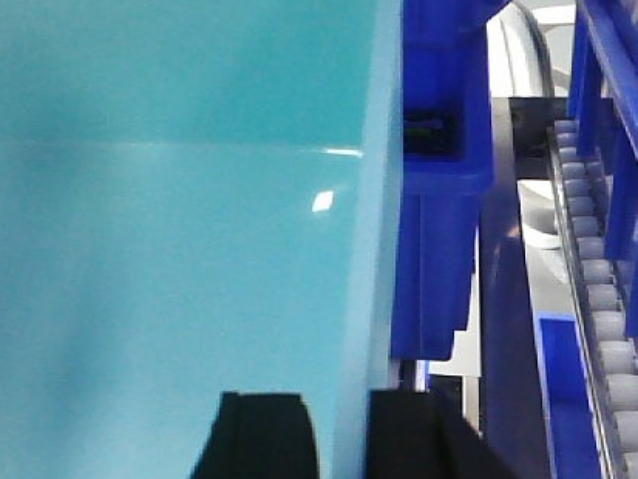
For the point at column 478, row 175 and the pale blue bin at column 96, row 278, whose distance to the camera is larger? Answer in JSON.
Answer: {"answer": "point at column 478, row 175"}
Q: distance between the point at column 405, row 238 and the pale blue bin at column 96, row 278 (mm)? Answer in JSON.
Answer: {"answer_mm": 331}
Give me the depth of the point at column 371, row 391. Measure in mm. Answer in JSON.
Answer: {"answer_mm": 109}
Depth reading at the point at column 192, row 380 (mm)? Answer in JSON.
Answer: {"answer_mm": 214}
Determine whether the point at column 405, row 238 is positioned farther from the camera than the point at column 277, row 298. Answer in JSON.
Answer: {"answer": true}
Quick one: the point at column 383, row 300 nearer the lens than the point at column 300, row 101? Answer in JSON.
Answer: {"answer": true}
